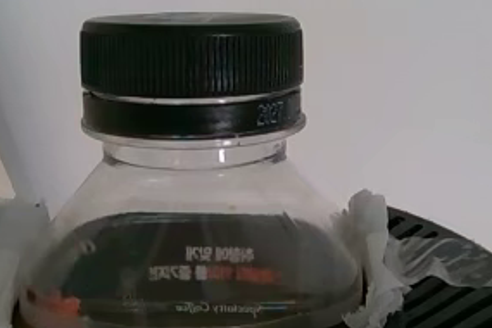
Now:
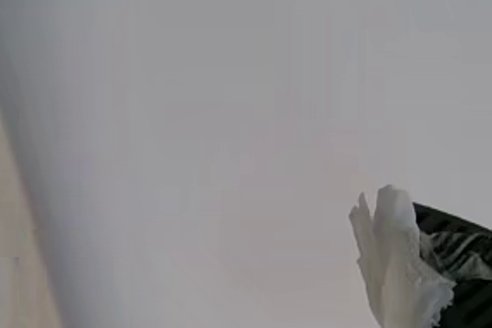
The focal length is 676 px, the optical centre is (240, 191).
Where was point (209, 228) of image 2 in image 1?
out of view
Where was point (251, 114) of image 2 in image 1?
out of view
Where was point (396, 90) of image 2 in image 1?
out of view
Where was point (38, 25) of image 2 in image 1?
out of view
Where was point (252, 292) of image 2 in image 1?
out of view
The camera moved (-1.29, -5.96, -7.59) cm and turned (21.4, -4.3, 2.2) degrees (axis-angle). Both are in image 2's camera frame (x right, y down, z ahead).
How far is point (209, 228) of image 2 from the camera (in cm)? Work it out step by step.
Match in image 1: out of view, so can't triangulate
Depth by eye ≈ 50.7 cm
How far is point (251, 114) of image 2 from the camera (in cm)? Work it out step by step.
Match in image 1: out of view, so can't triangulate
Depth by eye ≈ 44.0 cm
